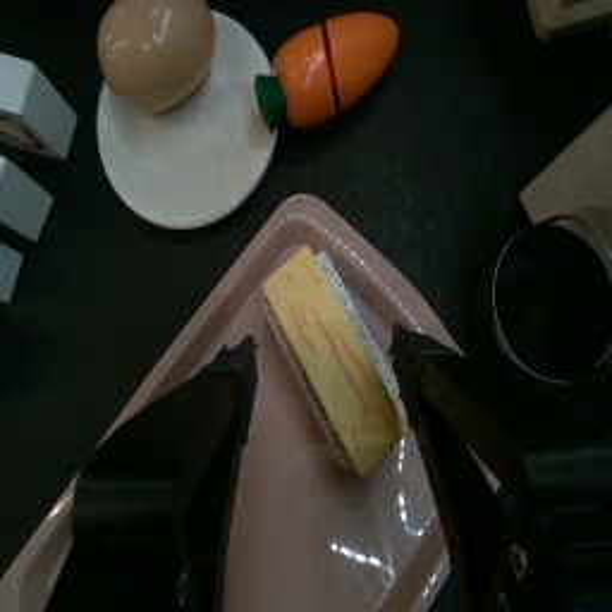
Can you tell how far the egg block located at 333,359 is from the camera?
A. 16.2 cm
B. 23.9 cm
A

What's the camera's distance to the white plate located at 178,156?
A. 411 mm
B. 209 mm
B

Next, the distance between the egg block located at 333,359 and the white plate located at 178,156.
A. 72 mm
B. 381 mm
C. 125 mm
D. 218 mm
C

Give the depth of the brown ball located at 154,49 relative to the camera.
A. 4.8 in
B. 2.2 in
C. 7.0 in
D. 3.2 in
C

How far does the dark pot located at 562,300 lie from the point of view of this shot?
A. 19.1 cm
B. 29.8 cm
A

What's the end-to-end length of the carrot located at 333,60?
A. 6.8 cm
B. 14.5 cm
A

